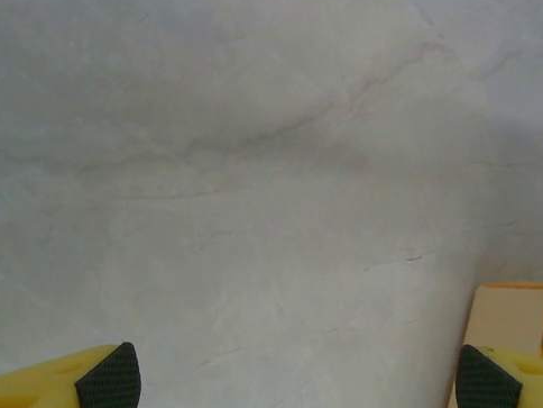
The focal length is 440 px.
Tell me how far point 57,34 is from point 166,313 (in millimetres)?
94

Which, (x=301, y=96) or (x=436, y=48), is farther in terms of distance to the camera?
(x=436, y=48)

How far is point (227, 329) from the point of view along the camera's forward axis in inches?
6.10

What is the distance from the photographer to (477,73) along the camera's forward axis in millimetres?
221

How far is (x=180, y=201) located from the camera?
15.1cm

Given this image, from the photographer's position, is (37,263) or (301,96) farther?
(301,96)

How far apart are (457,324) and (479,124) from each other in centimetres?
10.0

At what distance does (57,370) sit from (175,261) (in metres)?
0.071

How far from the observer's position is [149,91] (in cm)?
15.0

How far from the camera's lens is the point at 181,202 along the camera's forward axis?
0.151 m

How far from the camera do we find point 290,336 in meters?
0.165

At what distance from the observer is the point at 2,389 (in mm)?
72

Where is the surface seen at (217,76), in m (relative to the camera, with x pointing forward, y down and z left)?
(0.160, -0.046, 0.020)

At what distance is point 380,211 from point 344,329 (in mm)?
52

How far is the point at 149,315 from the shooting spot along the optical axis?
0.473 feet

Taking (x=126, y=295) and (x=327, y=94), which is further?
(x=327, y=94)

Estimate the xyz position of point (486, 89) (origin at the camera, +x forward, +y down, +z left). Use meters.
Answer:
(0.223, -0.060, -0.112)

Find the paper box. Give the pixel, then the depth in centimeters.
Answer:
(508, 319), 18.6 centimeters
